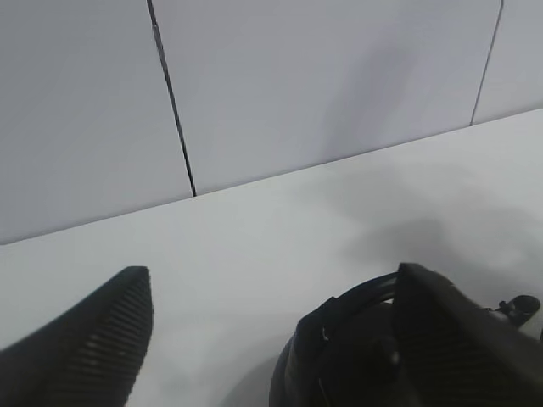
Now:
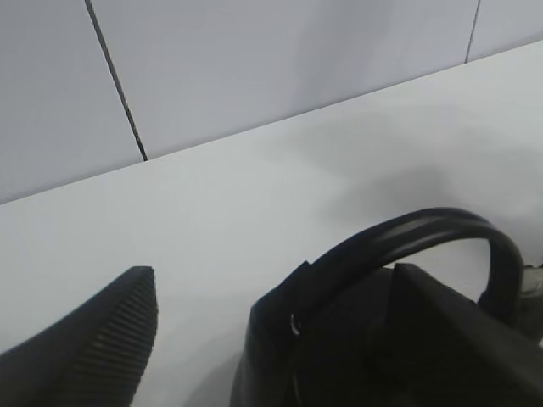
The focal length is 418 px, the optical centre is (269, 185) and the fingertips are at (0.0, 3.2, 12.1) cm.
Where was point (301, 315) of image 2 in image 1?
[330, 328]
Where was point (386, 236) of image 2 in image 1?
[385, 284]
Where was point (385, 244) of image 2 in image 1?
[385, 289]
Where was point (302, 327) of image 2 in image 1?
[330, 336]
